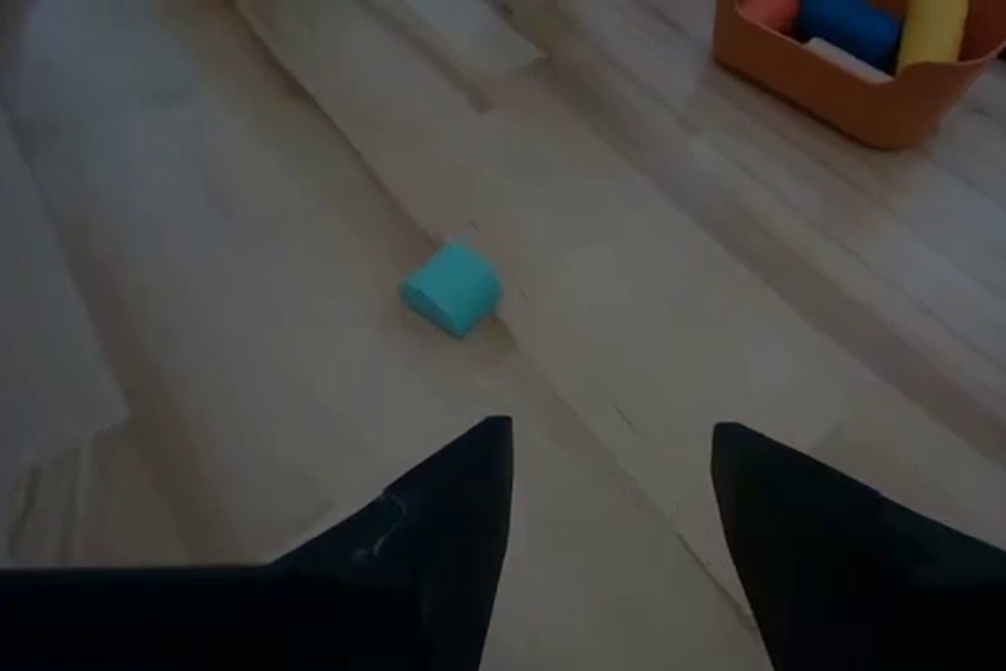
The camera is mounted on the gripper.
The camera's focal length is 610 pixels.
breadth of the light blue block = 0.035 m.
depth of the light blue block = 0.251 m.
